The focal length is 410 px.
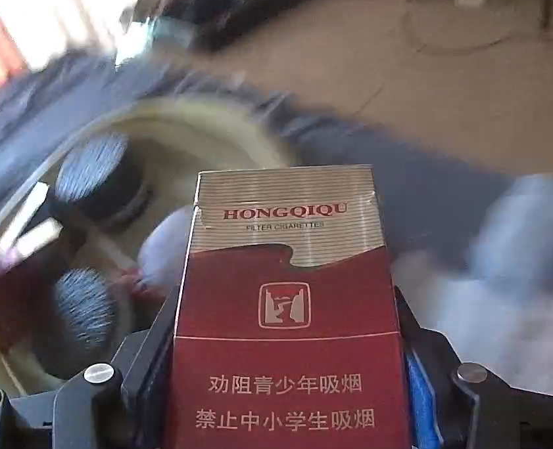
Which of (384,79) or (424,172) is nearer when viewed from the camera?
(424,172)

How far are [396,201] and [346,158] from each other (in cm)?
5.8

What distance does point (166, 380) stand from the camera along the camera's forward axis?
0.278 feet

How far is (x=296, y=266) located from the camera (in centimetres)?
10.3

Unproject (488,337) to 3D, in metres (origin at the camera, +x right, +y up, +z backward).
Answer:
(0.112, -0.063, -0.190)

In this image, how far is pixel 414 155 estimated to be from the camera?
287 millimetres

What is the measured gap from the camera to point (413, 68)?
3.503 feet

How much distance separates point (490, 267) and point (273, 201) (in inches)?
6.40

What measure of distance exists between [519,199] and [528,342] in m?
0.098

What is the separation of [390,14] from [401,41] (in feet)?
0.698

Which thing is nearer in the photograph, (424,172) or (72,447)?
(72,447)

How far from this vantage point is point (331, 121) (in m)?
0.335

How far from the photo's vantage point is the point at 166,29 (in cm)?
146.9

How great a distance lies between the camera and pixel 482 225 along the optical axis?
9.09 inches

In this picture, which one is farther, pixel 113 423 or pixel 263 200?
pixel 263 200

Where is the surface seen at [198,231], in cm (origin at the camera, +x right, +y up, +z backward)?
(-2.1, -0.2, -11.0)

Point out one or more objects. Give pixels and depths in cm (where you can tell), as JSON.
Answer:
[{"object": "red Hongqiqu cigarette pack", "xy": [286, 334], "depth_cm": 9.2}, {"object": "basin", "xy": [213, 124]}]

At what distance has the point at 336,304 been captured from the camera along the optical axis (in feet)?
0.314
